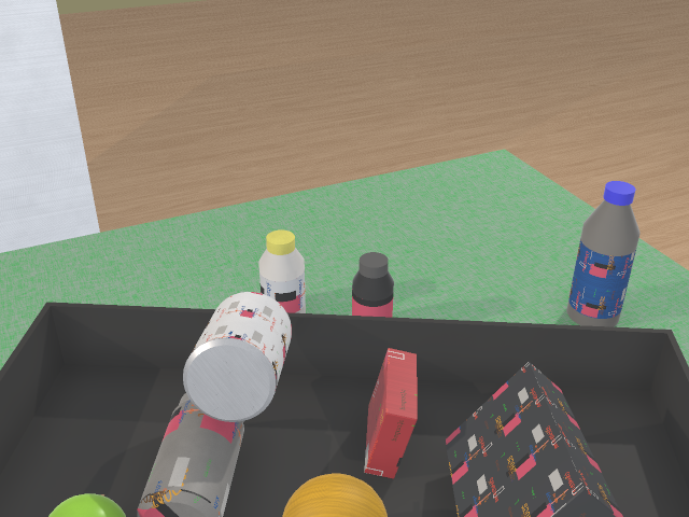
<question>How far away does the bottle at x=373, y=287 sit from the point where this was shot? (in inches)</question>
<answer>31.5 inches</answer>
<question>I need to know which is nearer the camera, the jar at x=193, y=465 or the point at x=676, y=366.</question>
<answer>the jar at x=193, y=465</answer>
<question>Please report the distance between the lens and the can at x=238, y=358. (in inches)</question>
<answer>24.0 inches</answer>
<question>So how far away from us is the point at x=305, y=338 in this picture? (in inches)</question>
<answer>29.9 inches</answer>
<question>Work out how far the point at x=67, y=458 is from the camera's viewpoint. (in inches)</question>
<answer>27.2 inches</answer>
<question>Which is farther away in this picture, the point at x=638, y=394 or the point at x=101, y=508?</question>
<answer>the point at x=638, y=394</answer>
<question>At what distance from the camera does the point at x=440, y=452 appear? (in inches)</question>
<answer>27.3 inches</answer>
